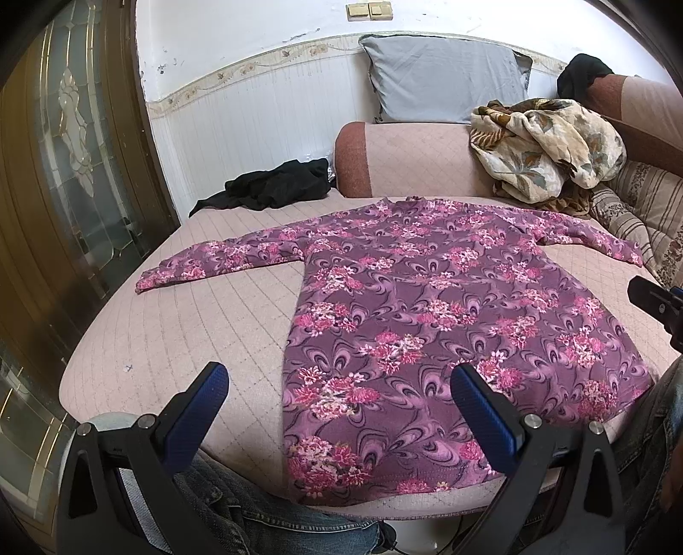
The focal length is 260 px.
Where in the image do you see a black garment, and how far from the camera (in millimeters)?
[273, 185], 656 millimeters

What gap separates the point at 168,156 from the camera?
90.3 centimetres

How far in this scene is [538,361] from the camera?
205 millimetres

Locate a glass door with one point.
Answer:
(72, 149)

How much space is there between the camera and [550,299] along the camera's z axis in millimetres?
280

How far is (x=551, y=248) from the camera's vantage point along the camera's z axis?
390 mm

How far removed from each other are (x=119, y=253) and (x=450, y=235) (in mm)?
1084

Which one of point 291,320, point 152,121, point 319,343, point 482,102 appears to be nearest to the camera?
point 319,343

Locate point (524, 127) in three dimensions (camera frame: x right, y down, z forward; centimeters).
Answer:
(47.9, -40.6, 45.4)

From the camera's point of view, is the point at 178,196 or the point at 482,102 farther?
the point at 178,196

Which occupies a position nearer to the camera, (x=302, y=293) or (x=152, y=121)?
(x=302, y=293)

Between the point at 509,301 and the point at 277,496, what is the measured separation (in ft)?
1.12

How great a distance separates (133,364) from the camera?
27.5cm

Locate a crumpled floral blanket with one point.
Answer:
[550,149]

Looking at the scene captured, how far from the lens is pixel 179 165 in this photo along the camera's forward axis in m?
0.96

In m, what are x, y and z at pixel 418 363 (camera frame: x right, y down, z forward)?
(0.078, 0.075, 0.241)

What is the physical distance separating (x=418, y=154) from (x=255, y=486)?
2.567 ft

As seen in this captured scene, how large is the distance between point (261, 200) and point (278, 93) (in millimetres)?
508

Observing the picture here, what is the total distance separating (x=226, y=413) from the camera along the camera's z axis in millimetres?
223

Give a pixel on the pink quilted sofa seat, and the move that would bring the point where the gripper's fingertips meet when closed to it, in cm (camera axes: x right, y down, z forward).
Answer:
[184, 324], offset (-22.3, 2.0, 20.4)

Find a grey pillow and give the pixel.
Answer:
(444, 77)

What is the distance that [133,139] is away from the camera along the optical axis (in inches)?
27.98
